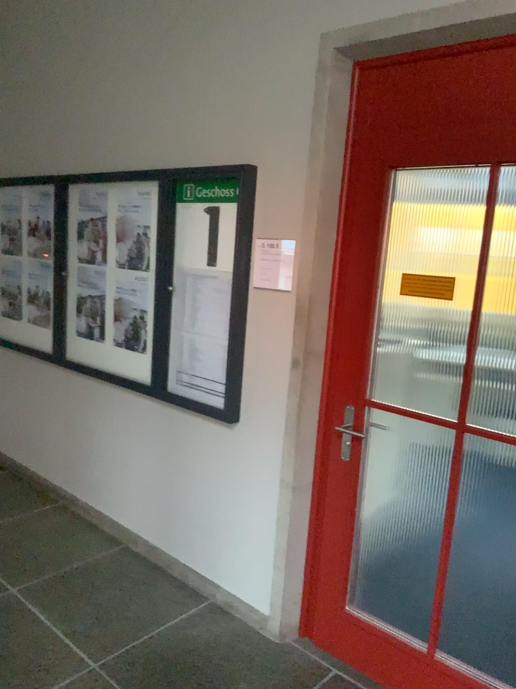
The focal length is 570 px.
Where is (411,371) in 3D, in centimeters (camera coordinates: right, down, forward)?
(57, 13, 212)

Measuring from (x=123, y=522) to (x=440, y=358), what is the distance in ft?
6.90

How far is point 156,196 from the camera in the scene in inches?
113

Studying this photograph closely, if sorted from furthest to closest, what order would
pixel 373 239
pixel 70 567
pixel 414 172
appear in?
1. pixel 70 567
2. pixel 373 239
3. pixel 414 172

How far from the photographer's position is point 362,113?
218 centimetres

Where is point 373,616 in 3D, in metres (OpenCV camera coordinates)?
(0.46, 1.10, 2.27)

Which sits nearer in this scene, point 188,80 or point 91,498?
point 188,80

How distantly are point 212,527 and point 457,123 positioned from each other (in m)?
2.04

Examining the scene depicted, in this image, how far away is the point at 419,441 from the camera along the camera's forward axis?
6.92 feet

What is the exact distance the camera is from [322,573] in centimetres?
239

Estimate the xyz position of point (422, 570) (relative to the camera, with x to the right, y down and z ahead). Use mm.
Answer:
(607, 859, 2115)

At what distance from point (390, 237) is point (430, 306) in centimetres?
31

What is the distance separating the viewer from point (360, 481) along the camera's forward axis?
90.6 inches

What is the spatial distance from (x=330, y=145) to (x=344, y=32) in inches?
15.4

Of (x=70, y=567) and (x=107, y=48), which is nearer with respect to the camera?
(x=70, y=567)

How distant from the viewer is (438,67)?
1.97 meters

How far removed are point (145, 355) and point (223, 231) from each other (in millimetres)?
838

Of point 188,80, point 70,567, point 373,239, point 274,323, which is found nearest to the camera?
point 373,239

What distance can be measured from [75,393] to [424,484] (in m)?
2.24

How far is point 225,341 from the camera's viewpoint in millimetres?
2613

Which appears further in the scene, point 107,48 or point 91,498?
point 91,498

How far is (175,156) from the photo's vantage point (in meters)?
2.78

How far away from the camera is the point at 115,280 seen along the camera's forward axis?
3.16 meters
